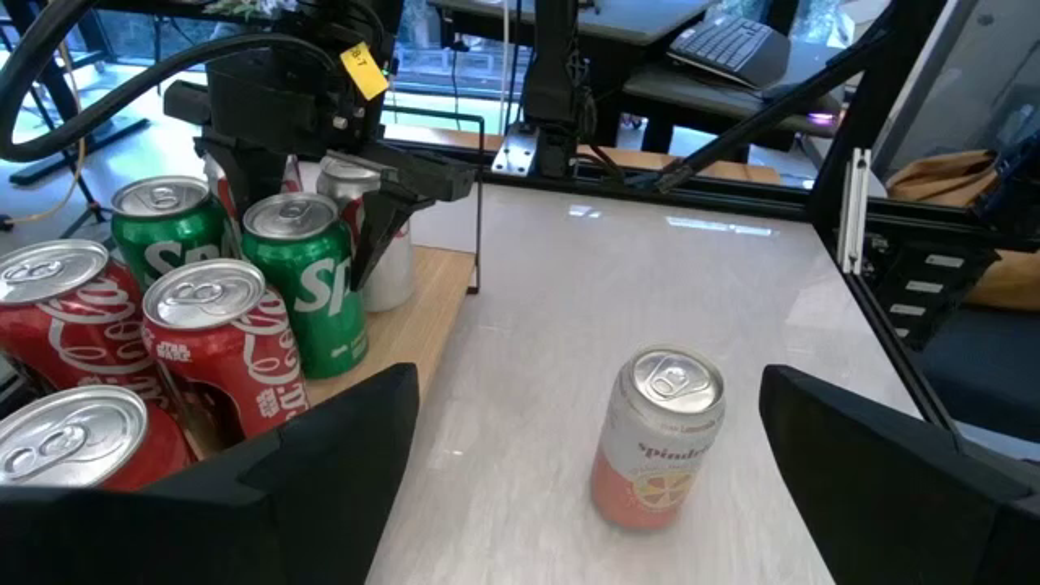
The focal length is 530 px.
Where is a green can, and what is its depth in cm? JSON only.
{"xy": [298, 236], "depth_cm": 29.7}
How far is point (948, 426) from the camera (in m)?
0.432
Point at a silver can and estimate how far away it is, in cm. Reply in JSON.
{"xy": [348, 179], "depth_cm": 31.9}
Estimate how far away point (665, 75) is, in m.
0.925
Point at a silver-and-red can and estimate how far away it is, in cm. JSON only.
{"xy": [218, 333], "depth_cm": 24.0}
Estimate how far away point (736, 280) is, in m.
0.584
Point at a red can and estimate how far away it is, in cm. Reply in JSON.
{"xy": [70, 294], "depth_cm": 24.8}
